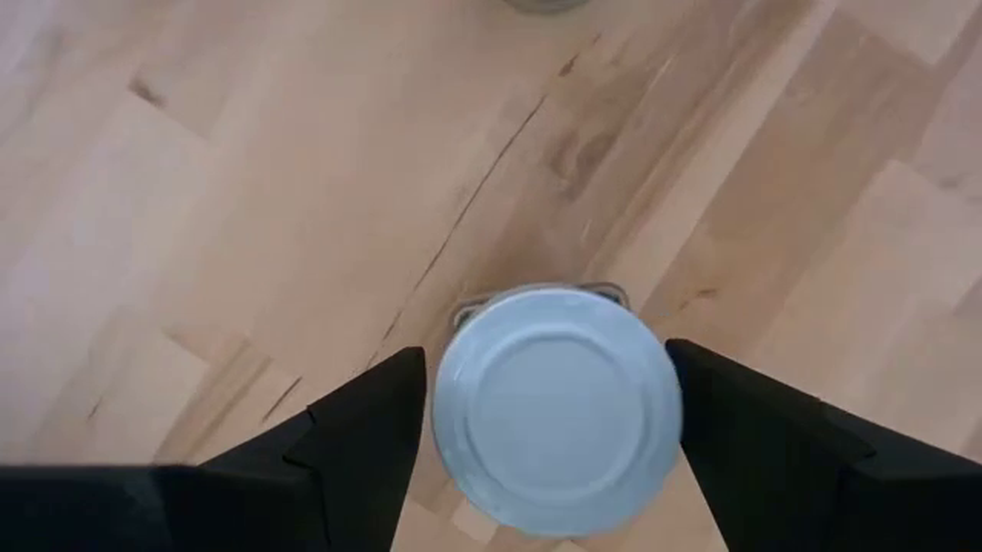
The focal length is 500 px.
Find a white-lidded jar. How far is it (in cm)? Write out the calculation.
Location: (556, 402)
Edges: (433, 411), (682, 411)
Size in the image = 682 - 433 = 249 px
Actual size ~ 4.6 cm
Distance from the camera = focal length * actual size / size in the image = 500 * 4.6 / 249 = 9.2 cm
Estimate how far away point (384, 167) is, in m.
0.198
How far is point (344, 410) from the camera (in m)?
0.073
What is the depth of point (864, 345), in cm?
19.2
